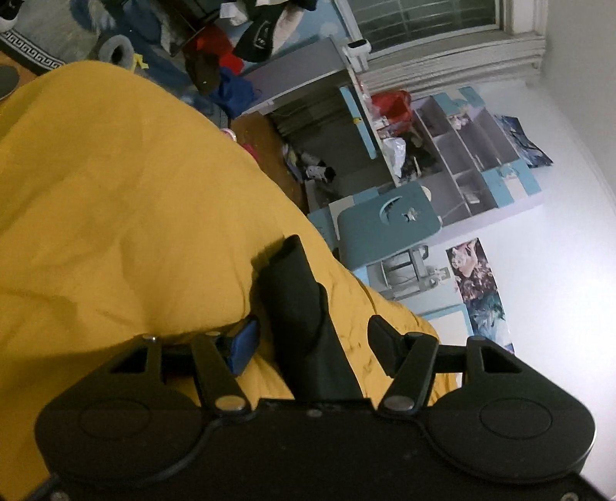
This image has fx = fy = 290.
[request] From where this photo was taken, how far away is the surface at (407, 184)? Roughly is fine.
[reply] 1.2 m.
[request] What's the range from the camera to the surface at (390, 272)? Roughly is fine.
[reply] 1.9 m.
[request] How much is the distance from the surface at (390, 272) to the surface at (549, 214)? Roughly is fine.
[reply] 1.4 m.
